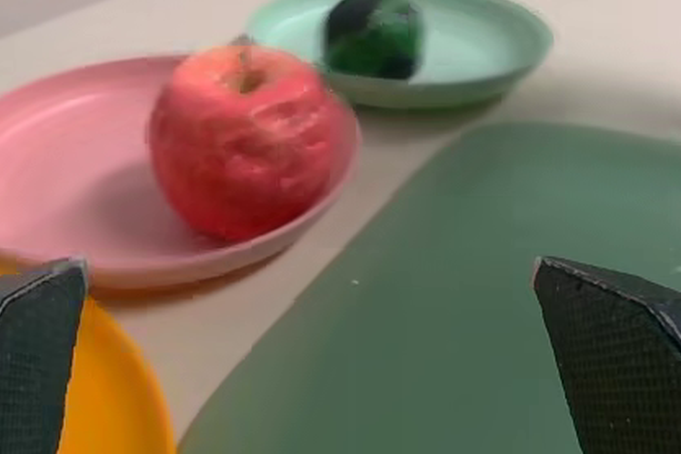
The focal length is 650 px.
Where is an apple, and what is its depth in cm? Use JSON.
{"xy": [247, 141], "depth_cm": 23.6}
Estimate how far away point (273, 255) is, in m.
0.268
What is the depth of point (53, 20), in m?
0.514
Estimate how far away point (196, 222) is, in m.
0.262
